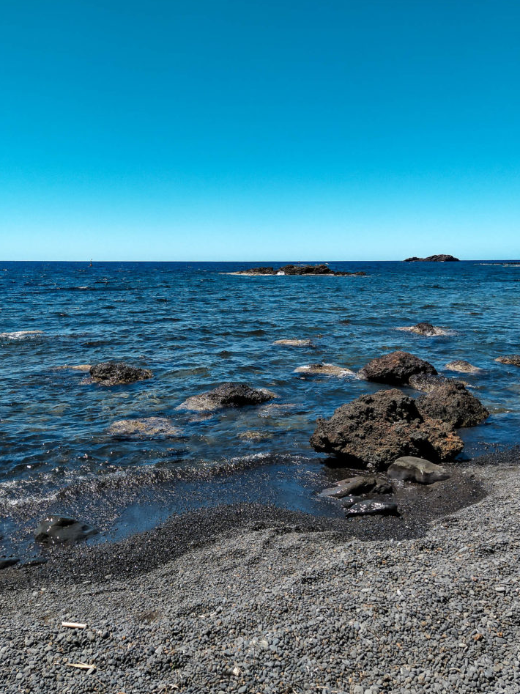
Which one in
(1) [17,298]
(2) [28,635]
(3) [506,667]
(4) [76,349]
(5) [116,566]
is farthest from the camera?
(1) [17,298]

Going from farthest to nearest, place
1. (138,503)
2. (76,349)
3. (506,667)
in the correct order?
(76,349) > (138,503) > (506,667)

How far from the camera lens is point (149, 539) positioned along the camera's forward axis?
742 cm

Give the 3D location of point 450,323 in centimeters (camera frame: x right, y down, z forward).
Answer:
(1384, -169, 3194)

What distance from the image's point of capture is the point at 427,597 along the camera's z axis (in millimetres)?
5243

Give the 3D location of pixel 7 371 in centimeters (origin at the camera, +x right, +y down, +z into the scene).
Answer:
(-1047, 101, 1853)

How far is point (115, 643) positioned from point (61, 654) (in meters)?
0.55

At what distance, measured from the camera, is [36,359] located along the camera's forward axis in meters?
20.7

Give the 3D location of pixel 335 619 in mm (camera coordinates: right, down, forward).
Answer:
(864, 3135, 5017)

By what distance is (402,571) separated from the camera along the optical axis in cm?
584

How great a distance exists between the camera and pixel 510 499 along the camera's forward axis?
7.90 m

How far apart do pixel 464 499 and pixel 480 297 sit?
1903 inches

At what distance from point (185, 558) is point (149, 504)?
2254 mm

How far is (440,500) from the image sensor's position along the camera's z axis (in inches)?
334

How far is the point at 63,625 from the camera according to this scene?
5222mm

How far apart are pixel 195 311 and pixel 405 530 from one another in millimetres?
33932

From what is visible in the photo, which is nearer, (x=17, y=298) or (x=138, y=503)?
(x=138, y=503)

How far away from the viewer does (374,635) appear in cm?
476

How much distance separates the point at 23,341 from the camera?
24.8 metres

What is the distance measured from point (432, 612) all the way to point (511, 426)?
8957mm

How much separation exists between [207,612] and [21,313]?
37761 millimetres

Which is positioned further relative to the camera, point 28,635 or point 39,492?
point 39,492

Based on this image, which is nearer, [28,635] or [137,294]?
[28,635]
